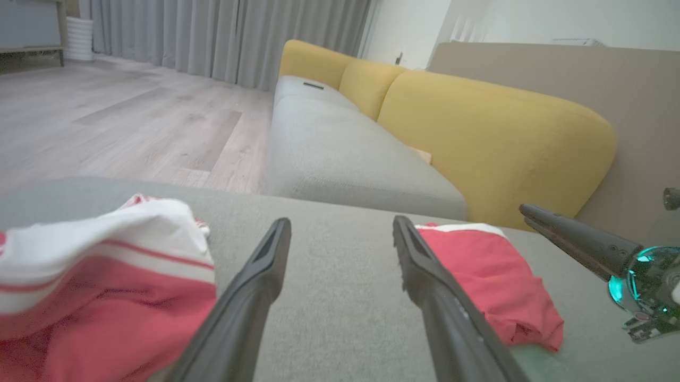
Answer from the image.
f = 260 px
line length the sofa at pixel (340,154) to point (168,250): 591 millimeters
camera-to-sofa at pixel (340,154) distance: 729 millimeters
measured distance point (262,361) to point (270,114): 2444 millimeters
lens-to-point (270,114) distance: 2370 millimeters
camera-to-point (247,208) distance: 363 millimeters
camera range to point (396,35): 2313 millimeters
point (393,344) vs point (262,361) farther: point (393,344)
shallower of point (231,66) and point (168,250): point (168,250)
